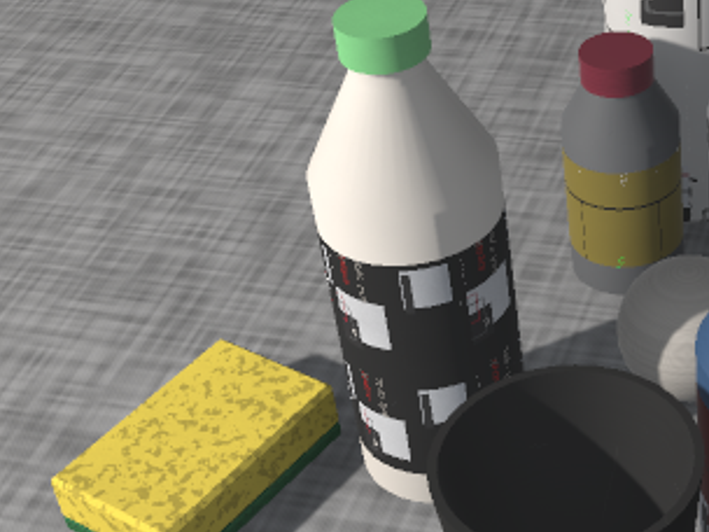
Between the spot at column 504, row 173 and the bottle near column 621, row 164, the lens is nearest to the bottle near column 621, row 164.
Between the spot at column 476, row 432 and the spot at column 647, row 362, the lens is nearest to the spot at column 476, row 432.
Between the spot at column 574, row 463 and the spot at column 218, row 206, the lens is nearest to the spot at column 574, row 463.
